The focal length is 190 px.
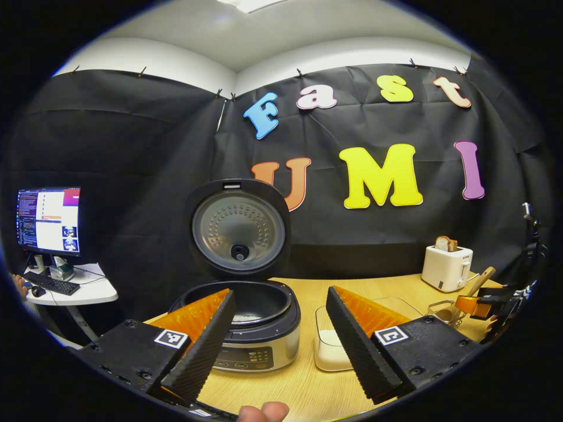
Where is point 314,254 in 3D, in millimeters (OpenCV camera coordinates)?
(139, 211, 772)

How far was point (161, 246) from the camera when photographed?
2.673 feet

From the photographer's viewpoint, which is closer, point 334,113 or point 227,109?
point 334,113

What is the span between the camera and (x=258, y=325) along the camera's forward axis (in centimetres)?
21.8

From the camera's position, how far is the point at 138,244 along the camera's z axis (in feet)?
2.40

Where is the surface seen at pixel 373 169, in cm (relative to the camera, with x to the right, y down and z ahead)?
(37.5, -19.2, 68.6)

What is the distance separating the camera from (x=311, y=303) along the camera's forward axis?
0.53 meters

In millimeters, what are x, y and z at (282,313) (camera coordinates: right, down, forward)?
(3, 178, 249)

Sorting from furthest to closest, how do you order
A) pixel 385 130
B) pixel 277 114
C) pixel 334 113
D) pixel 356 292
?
pixel 277 114 > pixel 334 113 > pixel 385 130 > pixel 356 292

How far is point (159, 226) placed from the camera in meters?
0.82

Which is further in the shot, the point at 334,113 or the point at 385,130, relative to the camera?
the point at 334,113

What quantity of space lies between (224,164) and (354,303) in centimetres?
110.6

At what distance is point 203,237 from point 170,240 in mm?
640

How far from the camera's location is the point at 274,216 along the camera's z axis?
0.37 metres

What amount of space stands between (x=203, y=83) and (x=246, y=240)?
1484 millimetres

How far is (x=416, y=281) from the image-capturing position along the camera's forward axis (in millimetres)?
555

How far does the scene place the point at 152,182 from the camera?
2.652 feet

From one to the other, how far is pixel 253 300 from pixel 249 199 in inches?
10.08

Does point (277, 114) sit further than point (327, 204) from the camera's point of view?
Yes

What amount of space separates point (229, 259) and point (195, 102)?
1207 millimetres

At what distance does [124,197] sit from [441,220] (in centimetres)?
142.8

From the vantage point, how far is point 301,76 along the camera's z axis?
0.91 metres

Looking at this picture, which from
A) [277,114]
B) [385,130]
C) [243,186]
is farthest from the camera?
[277,114]
